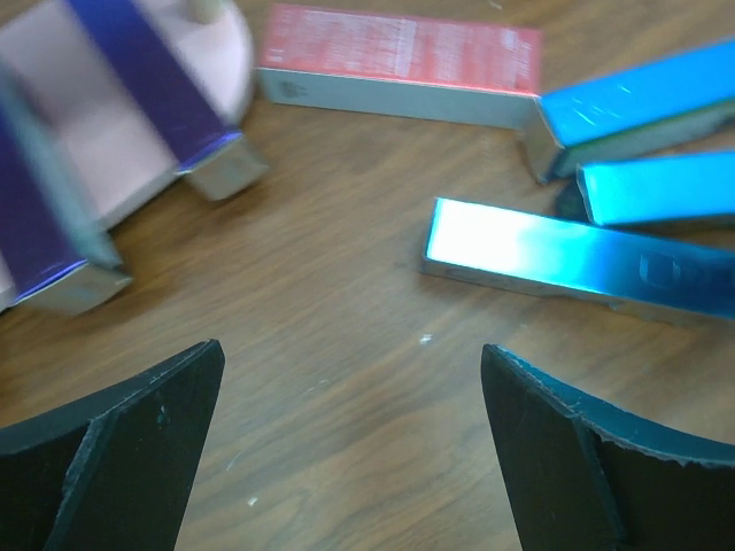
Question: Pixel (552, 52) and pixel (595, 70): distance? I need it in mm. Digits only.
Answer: 36

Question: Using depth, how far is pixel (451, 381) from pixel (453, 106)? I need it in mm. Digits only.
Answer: 194

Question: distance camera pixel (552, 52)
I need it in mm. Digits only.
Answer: 354

